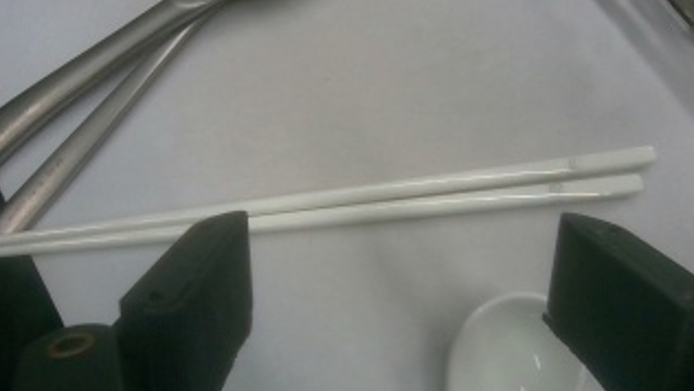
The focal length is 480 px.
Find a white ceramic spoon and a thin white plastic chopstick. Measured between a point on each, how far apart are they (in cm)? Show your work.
White ceramic spoon: at (515, 367), depth ~ 16.8 cm
Thin white plastic chopstick: at (618, 185), depth ~ 18.0 cm
Gap across the image ~ 7.8 cm
Depth gap = 18.0 - 16.8 = 1.2 cm
Distance = sqrt(gap across the image**2 + depth gap**2) = sqrt(7.8**2 + 1.2**2) = 7.9 cm
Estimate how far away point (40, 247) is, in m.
0.17
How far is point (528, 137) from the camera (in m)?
0.18
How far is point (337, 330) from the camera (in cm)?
17.1
